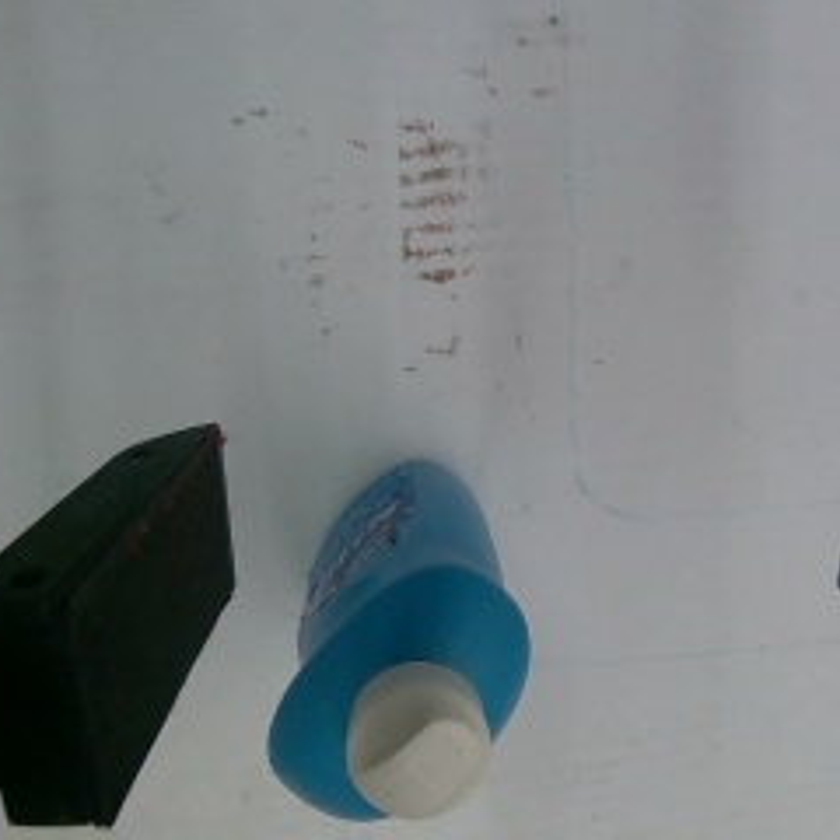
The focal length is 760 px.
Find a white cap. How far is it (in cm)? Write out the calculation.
Location: (418, 736)
Edges: (348, 740), (488, 740)
Apparent size = 488 - 348 = 140 px
Physical size ≈ 3.1 cm
Depth = focal length · physical size / apparent size = 760 · 3.1 / 140 = 16.8 cm
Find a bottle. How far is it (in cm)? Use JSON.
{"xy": [407, 687], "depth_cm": 16.8}
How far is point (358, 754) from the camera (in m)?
0.166
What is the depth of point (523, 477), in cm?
36.1
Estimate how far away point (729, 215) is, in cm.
35.7
